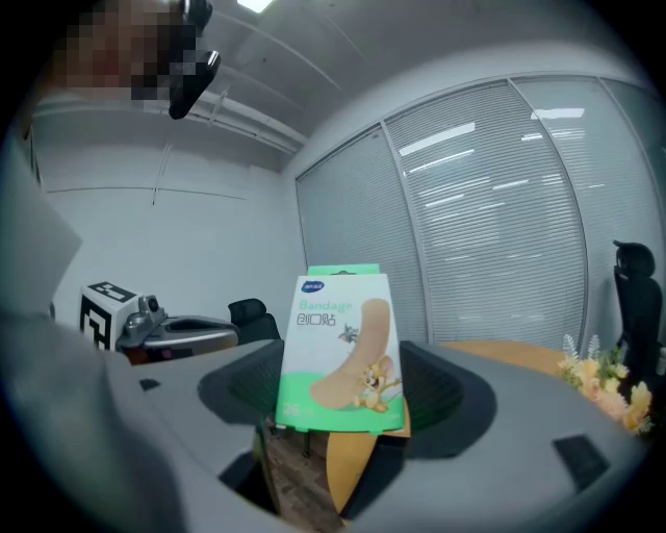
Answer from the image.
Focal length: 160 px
camera range to the spot at (370, 206) ... 112.1 cm
the spot at (408, 264)/the bandage box near (341, 349) closer to camera ... the bandage box near (341, 349)
depth to the spot at (480, 299) ... 71.8 cm
the spot at (352, 217) depth from viewpoint ... 122.9 cm
farther from viewpoint the spot at (244, 258) vs the spot at (361, 130) ... the spot at (244, 258)
